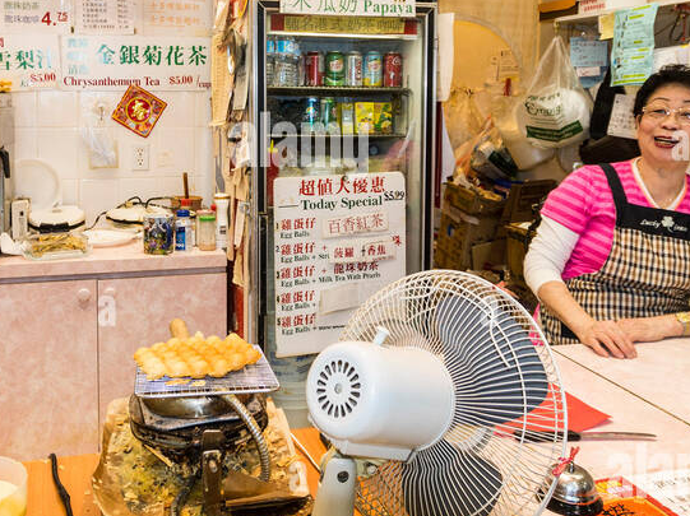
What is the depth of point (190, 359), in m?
1.26
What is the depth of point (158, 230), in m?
3.51
